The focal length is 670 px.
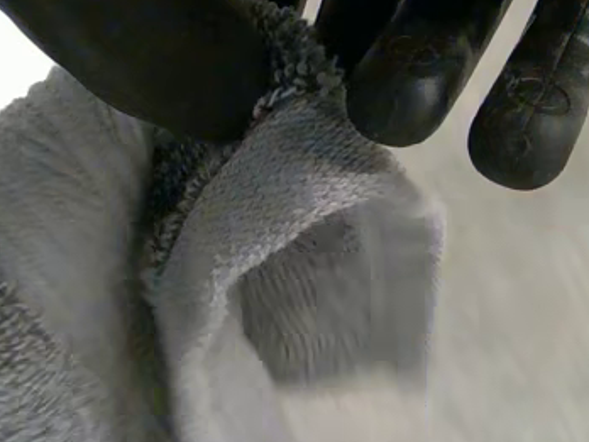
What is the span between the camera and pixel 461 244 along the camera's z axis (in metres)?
0.64

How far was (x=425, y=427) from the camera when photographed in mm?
616

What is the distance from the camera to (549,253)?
0.61 m

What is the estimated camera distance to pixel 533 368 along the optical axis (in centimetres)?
59.3

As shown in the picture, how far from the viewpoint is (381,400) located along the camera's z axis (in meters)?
0.63

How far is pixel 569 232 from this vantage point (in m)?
0.60

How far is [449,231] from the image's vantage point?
643 millimetres

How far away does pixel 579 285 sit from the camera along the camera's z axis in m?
0.59

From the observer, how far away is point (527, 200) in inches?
24.53
